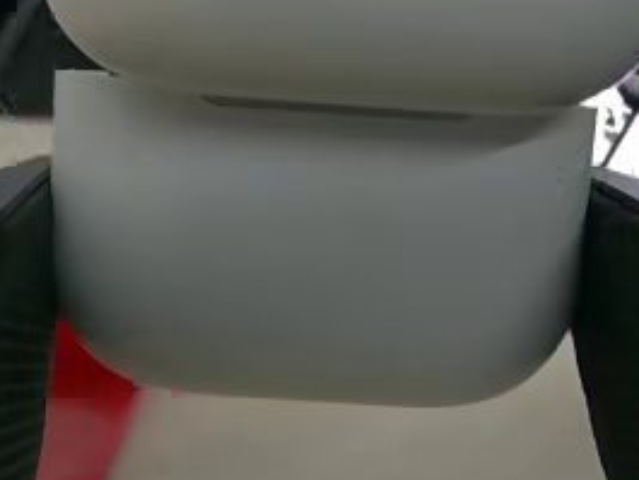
In this photo, does the surface at (165, 172) lie less than 5 inches from the point the shot was taken from?
=> Yes
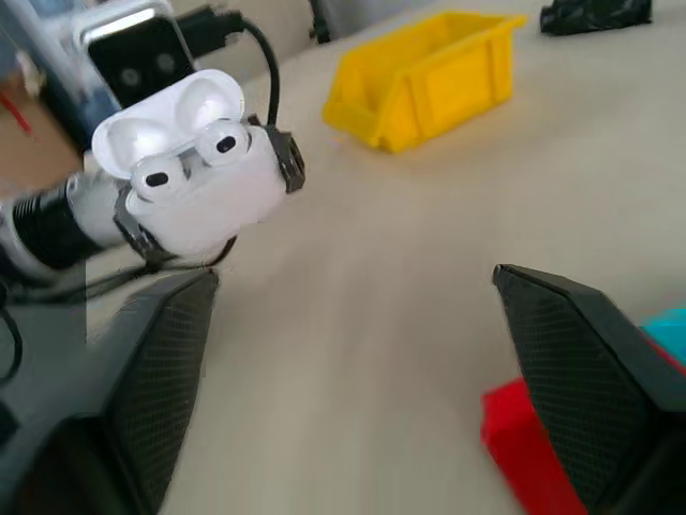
In this photo, does the surface at (232, 204) lie less than 4 inches from the point the shot was taken from?
=> No
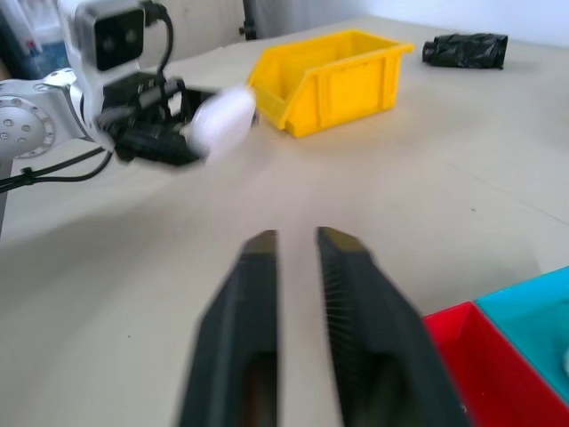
In this photo, does the surface at (486, 59) lie less than 49 inches from the point the shot was taken from?
=> Yes
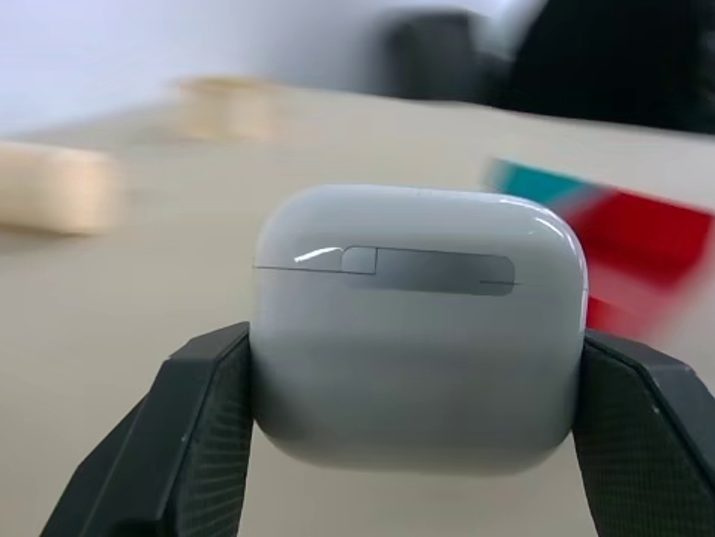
In this photo, does the surface at (397, 456) lie less than 5.1 inches from the point the shot was taken from?
=> Yes
